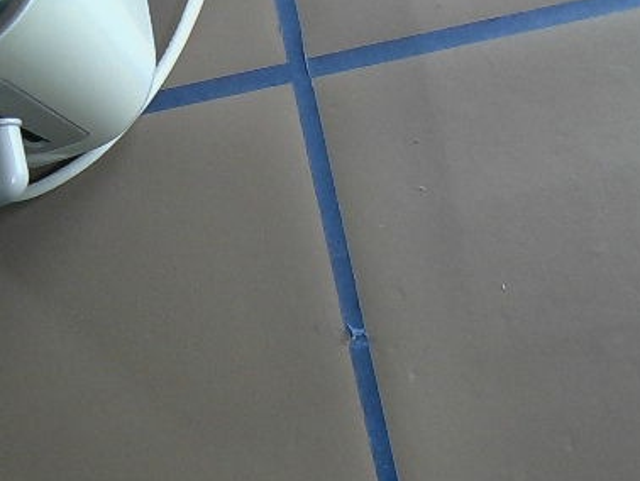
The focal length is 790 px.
In the real scene, the point at (593, 425) and the point at (24, 124) are separated by 0.296 m, point to point.
The point at (180, 344) appears at a camera distance of 0.387 m.
Seen from the camera, the point at (429, 392) lies at a depth of 0.388 m.
The straight-line distance between the point at (180, 344) and the point at (495, 226) is 0.167 m.
